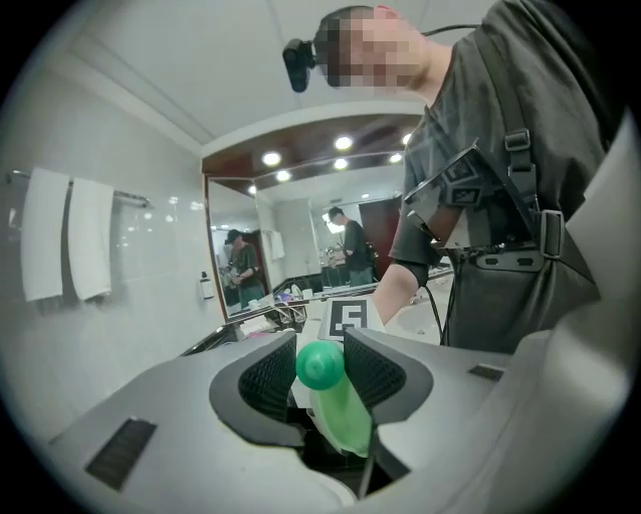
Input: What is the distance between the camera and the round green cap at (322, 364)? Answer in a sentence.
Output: Measured from the camera, the round green cap at (322, 364) is 3.0 in away.
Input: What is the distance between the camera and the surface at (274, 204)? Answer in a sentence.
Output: Measured from the camera, the surface at (274, 204) is 92.7 in away.
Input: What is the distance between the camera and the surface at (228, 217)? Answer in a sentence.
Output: Measured from the camera, the surface at (228, 217) is 40.6 in away.
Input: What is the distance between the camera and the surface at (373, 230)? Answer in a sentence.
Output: Measured from the camera, the surface at (373, 230) is 90.6 in away.
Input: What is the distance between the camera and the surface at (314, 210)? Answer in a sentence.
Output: Measured from the camera, the surface at (314, 210) is 96.3 in away.
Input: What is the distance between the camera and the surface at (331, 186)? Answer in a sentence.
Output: Measured from the camera, the surface at (331, 186) is 82.2 in away.
